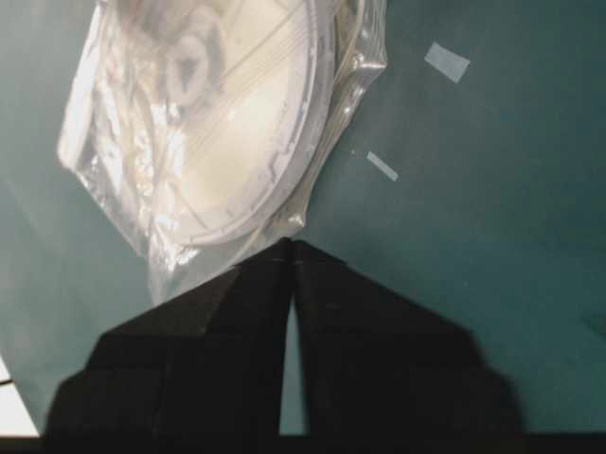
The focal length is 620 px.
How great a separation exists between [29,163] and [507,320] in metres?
0.414

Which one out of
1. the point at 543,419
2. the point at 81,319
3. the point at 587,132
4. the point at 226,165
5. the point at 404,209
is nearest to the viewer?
the point at 543,419

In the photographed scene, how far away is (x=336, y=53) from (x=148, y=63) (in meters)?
0.123

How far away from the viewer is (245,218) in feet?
0.915

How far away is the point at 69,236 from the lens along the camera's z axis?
400mm

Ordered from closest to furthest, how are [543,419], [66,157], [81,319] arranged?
[543,419] < [81,319] < [66,157]

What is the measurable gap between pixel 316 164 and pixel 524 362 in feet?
0.625

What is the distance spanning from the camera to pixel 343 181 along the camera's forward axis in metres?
0.254

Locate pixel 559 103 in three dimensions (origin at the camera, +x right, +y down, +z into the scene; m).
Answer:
(0.082, -0.042, 0.195)

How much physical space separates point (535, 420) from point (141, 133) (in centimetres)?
29.4

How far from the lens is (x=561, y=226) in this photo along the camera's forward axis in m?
0.196

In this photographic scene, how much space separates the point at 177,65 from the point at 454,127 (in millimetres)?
155

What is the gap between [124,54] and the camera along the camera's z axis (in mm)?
341

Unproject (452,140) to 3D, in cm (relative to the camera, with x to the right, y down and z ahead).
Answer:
(5.5, -3.4, 22.1)

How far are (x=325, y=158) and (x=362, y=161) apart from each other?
0.018 meters

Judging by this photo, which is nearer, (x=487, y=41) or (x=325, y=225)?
(x=487, y=41)

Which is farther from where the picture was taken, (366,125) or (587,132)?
(366,125)

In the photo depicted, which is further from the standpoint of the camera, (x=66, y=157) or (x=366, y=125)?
(x=66, y=157)

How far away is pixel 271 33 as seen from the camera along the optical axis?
0.265 metres

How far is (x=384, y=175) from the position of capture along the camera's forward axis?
240mm

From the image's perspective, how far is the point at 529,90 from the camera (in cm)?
20.1

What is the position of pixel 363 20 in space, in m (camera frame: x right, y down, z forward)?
(0.025, -0.085, 0.242)

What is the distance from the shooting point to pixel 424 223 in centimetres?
22.9
